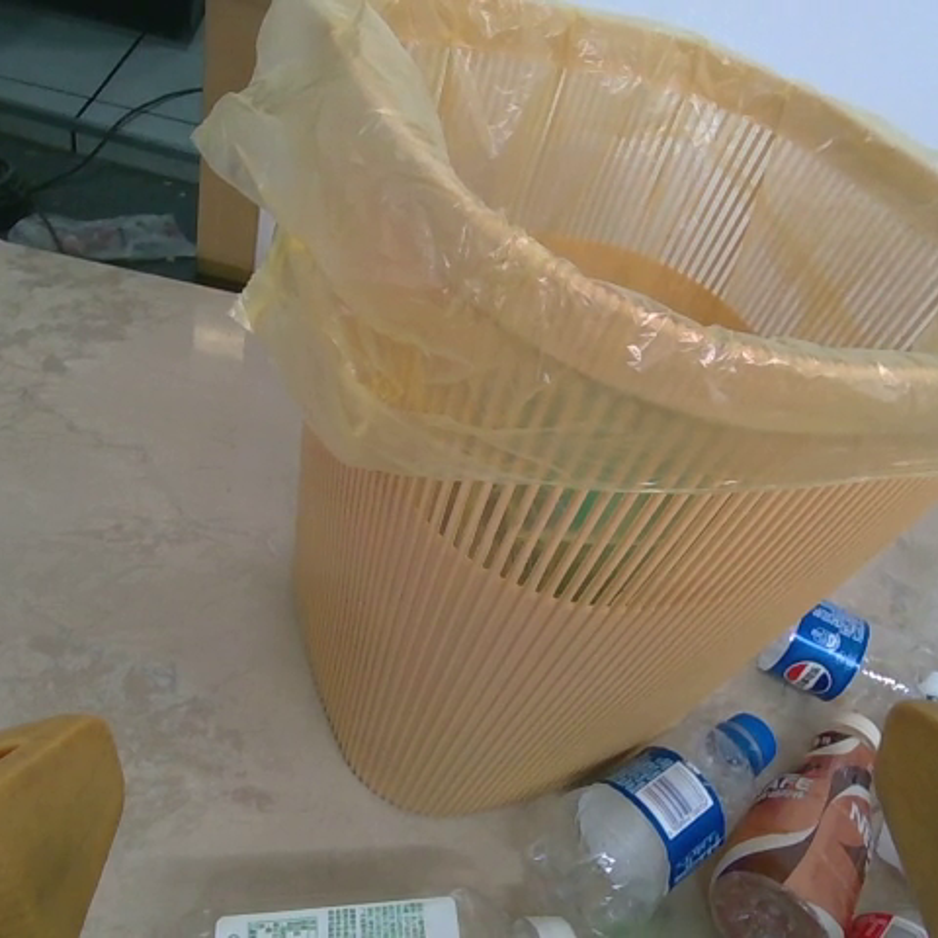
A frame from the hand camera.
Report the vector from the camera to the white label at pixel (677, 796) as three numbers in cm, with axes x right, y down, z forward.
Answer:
(8.9, 15.4, 35.1)
